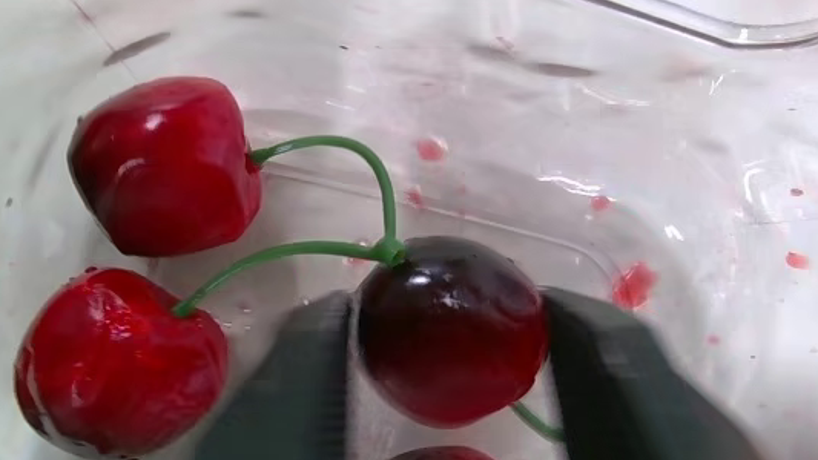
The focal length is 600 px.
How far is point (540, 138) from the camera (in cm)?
13.3
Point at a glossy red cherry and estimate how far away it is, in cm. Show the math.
Position in the image: (164, 172)
Opposite edges: (138, 87), (190, 252)
Apparent size = sqrt((190 - 138)**2 + (252 - 87)**2) = 173 px
Actual size ~ 3.0 cm
Distance from the camera = focal length * actual size / apparent size = 600 * 3.0 / 173 = 10.4 cm
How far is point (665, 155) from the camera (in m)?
0.137
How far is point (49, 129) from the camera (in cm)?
11.6
